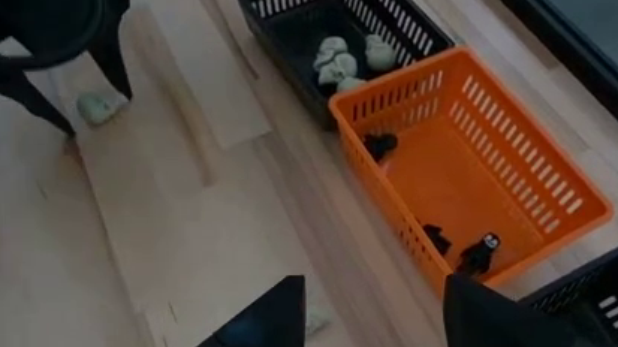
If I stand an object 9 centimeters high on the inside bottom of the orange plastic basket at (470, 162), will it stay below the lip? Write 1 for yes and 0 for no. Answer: 0
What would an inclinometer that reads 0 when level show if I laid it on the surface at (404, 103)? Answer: 80 deg
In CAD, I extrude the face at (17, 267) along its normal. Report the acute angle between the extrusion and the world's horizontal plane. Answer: 90 deg
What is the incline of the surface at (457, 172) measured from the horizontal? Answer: 1 deg
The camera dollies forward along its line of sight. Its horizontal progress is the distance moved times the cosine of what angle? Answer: 57 deg
